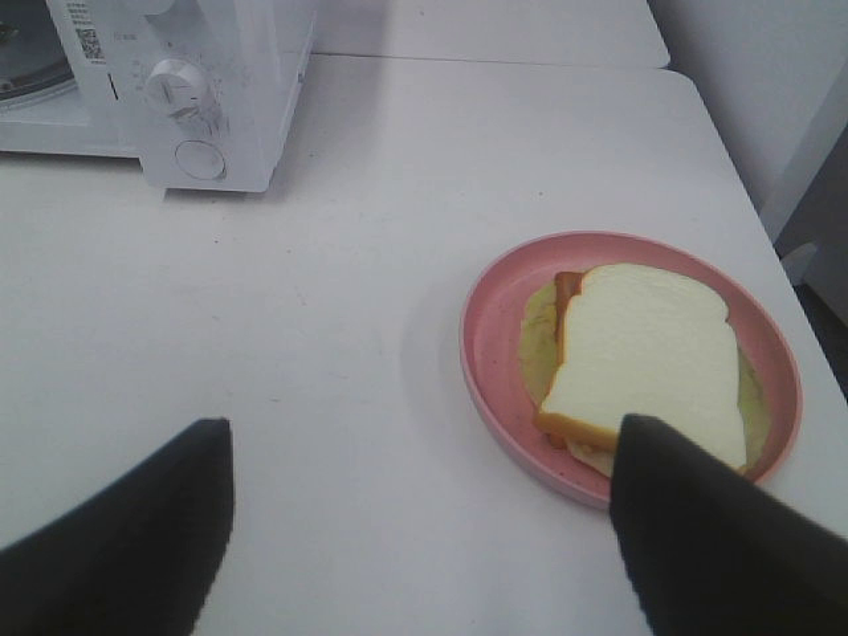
1. What is the distance between the pink plate at (493, 312) and the round button at (199, 158), measured point to point in inches? Roughly is fine.
10 inches
2. What's the distance from my viewpoint to the microwave in inches? Roughly is fine.
17 inches
